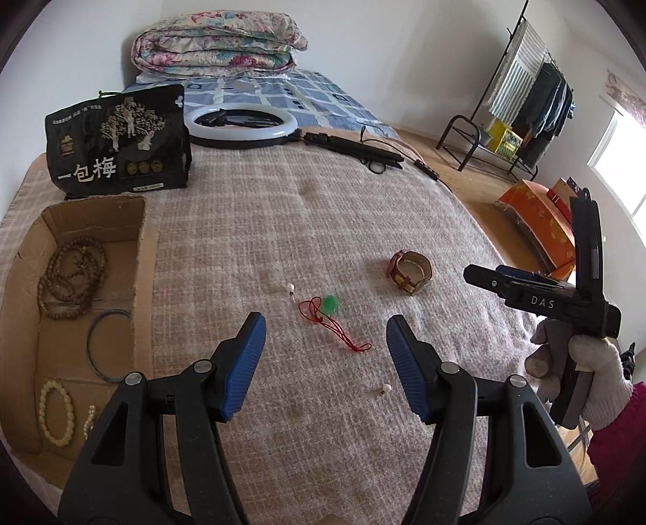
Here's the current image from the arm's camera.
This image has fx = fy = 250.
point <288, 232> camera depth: 0.299 m
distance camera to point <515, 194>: 1.273 m
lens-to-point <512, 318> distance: 0.309 m
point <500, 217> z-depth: 1.364 m
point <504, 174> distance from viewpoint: 2.216 m
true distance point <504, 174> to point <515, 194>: 1.345 m
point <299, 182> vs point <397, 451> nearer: point <397, 451>
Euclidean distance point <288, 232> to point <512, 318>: 0.374 m
